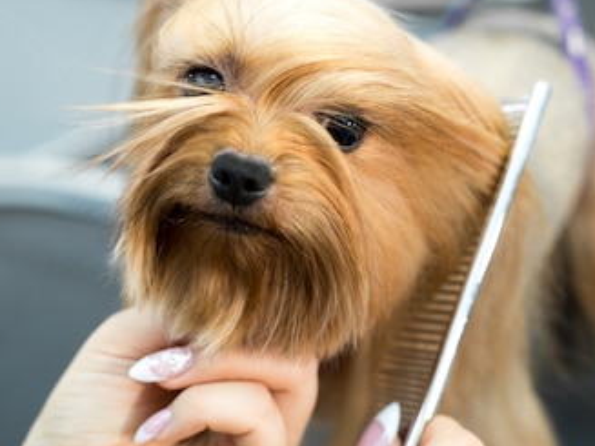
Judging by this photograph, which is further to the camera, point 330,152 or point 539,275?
point 539,275

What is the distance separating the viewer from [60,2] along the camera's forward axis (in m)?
2.21

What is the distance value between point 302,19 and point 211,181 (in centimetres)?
10

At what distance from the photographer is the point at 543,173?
795 millimetres

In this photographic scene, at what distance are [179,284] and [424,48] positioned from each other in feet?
0.62

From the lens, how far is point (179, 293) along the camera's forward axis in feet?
1.98

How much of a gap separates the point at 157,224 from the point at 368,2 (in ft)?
0.53

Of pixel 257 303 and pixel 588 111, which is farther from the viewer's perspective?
pixel 588 111

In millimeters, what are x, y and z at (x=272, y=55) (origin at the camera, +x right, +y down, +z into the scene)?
(-12, -81, 580)

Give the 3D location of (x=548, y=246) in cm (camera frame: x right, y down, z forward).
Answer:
(17, 2, 81)

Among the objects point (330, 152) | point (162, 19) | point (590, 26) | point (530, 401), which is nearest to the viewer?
point (330, 152)

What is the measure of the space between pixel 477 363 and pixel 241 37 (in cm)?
27

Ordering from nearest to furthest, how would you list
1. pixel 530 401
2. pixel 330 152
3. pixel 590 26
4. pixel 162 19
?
pixel 330 152 → pixel 162 19 → pixel 530 401 → pixel 590 26

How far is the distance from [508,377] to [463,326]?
183mm

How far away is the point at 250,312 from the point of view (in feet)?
1.96

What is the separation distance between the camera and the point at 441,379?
2.04ft

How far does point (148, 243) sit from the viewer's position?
0.59m

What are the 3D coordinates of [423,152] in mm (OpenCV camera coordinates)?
(66, -37, 628)

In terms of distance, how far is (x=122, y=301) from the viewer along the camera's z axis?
64cm

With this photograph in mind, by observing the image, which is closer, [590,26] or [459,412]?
[459,412]

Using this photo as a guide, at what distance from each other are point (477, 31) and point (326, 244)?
17.4 inches

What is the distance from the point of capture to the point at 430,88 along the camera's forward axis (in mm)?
626

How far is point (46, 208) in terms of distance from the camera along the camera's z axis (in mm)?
1473
